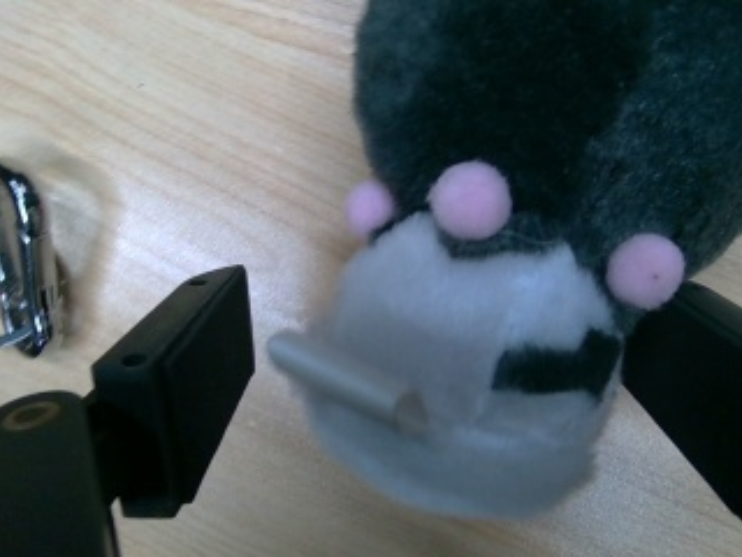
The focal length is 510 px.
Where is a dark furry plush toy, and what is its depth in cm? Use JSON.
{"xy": [583, 126], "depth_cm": 6.6}
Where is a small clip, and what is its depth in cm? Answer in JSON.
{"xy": [12, 233], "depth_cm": 12.0}
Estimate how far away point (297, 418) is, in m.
0.13
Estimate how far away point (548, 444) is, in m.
0.07
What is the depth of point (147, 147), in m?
0.12
